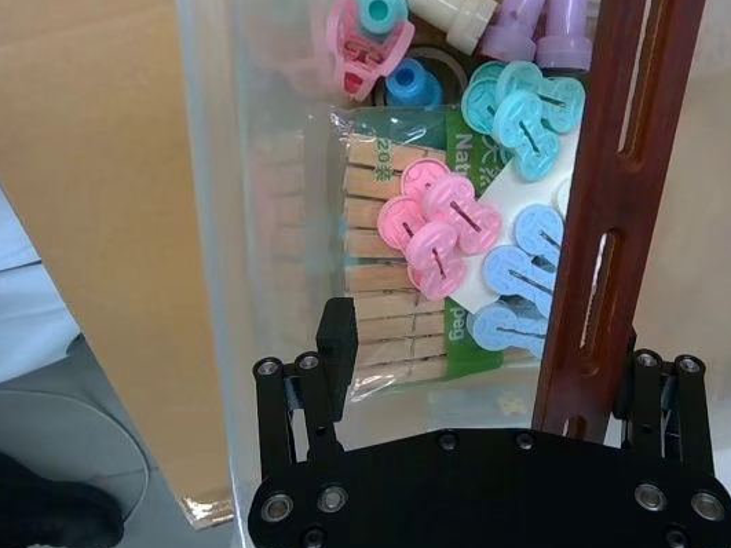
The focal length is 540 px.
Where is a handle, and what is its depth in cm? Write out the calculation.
Position in the image: (610, 175)
Edge pixels: (574, 166), (663, 186)
Size in the image = sqrt((663 - 574)**2 + (186 - 166)**2) = 91 px
Physical size ~ 2.0 cm
Distance = focal length * physical size / size in the image = 540 * 2.0 / 91 = 11.9 cm
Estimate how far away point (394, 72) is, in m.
0.241
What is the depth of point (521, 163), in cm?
25.9
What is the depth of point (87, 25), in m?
0.253
